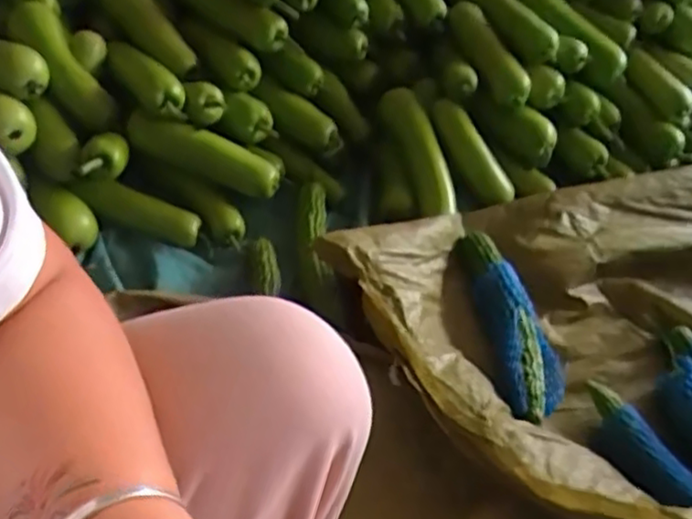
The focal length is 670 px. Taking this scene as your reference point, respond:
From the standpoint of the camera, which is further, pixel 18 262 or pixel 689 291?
pixel 689 291

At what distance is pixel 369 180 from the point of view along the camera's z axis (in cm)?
113.8

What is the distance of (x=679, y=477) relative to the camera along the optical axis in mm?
758

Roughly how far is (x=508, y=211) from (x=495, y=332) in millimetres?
281

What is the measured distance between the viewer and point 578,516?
2.102 feet

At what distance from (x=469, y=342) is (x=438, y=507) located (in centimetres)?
23.5

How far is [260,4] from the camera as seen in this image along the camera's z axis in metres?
1.018

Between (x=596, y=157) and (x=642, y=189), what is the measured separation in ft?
0.299

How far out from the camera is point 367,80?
112.0 cm

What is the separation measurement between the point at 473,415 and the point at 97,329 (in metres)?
0.497

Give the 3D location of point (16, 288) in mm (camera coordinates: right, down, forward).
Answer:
(-140, 12, 285)

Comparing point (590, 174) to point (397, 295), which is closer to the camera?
point (397, 295)

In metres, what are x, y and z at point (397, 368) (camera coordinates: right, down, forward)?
(0.059, 0.125, 0.763)

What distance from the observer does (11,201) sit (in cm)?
29.3

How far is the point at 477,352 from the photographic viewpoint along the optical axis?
855 mm

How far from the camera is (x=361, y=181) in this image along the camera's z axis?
3.774ft

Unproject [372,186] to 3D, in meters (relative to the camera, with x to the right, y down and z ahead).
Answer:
(0.045, -0.123, 1.134)

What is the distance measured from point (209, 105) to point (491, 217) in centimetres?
47.1

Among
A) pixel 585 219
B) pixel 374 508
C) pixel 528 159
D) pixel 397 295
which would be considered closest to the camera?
pixel 374 508

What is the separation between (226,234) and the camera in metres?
0.966

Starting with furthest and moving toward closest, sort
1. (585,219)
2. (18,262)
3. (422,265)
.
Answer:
(585,219) → (422,265) → (18,262)

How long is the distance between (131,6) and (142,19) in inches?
1.45

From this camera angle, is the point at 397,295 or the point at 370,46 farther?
the point at 370,46
